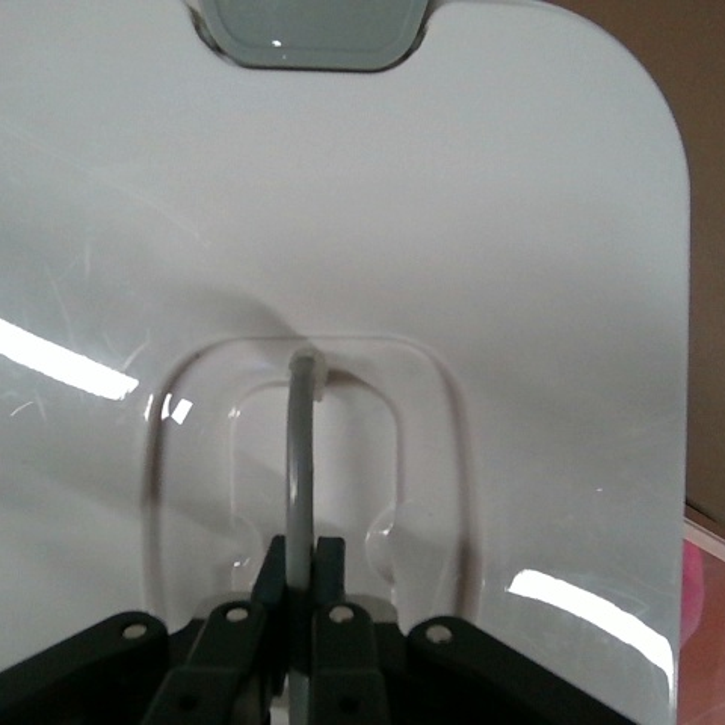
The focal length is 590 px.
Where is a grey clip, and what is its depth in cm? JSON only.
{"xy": [314, 37], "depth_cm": 15.4}
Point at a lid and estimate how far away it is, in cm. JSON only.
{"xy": [157, 227], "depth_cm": 16.1}
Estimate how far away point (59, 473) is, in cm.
16.3
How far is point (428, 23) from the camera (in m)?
0.157
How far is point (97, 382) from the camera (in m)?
0.163
